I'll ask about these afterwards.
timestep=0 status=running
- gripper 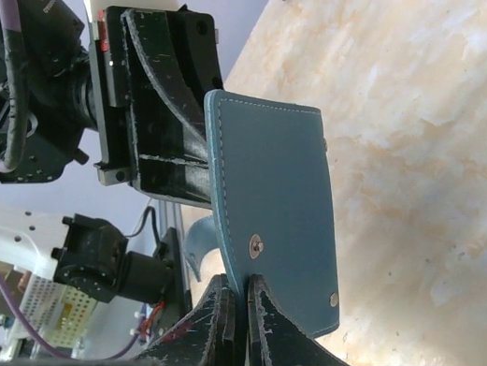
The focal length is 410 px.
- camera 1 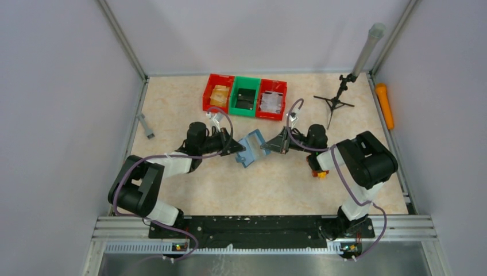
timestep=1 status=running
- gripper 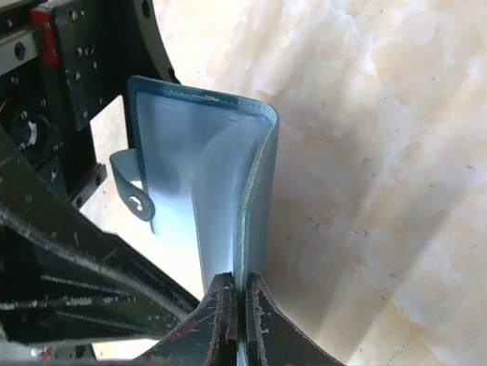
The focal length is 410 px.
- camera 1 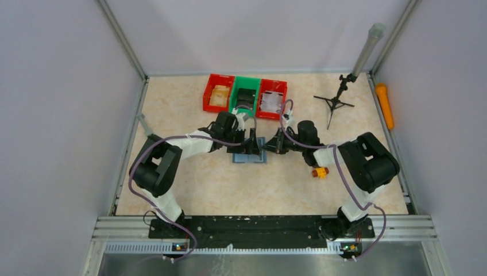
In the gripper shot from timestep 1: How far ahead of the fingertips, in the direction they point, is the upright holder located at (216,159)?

69 millimeters.

